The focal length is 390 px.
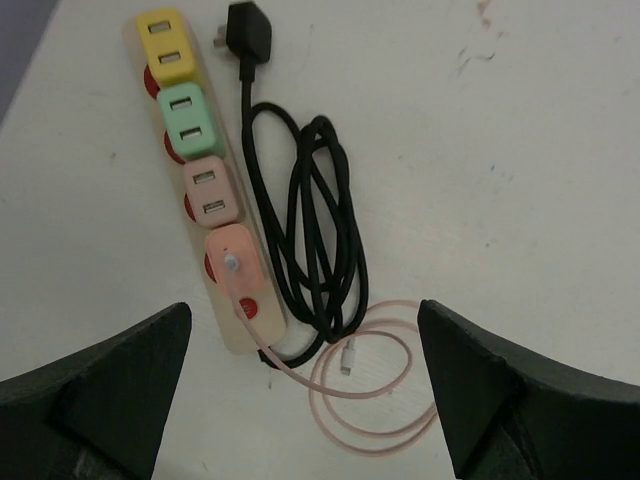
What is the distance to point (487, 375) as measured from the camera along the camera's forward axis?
9.1 centimetres

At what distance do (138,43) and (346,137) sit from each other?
0.176 meters

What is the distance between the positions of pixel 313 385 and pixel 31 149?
283 mm

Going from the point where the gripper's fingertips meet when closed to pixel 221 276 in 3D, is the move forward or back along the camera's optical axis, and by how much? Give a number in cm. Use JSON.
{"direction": "forward", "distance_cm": 8.5}

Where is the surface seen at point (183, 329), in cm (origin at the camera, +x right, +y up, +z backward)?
(-5.3, -3.2, -14.3)

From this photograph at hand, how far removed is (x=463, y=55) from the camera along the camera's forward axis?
317 millimetres

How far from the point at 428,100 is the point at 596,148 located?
0.495 feet

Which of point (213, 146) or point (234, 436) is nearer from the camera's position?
point (213, 146)

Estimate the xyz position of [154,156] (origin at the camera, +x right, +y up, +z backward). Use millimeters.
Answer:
(-133, 67, -299)

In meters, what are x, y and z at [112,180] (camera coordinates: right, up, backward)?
(-0.165, 0.048, -0.297)

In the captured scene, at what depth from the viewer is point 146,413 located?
4.31 inches

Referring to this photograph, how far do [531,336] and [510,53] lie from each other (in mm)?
237

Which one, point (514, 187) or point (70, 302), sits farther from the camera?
point (514, 187)

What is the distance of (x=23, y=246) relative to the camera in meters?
0.294

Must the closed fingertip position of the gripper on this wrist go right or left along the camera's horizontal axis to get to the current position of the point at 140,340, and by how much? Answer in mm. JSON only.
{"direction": "left", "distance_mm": 43}

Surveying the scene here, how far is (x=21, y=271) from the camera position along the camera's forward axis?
294mm

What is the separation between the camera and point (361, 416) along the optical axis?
12.41 inches

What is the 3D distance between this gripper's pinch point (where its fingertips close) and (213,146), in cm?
13.0

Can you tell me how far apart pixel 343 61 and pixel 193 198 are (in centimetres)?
17.1

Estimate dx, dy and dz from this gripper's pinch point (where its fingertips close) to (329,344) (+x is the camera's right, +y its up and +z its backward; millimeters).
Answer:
(11, -56, -161)

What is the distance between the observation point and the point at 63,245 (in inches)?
11.64

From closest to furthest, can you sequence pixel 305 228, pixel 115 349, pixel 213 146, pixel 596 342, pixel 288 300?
pixel 115 349 < pixel 213 146 < pixel 305 228 < pixel 288 300 < pixel 596 342

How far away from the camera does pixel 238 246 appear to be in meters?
0.234

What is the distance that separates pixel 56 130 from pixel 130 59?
0.256 feet

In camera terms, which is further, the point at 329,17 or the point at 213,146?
the point at 329,17

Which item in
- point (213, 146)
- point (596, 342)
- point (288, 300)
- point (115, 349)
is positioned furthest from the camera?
point (596, 342)

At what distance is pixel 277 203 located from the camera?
1.007ft
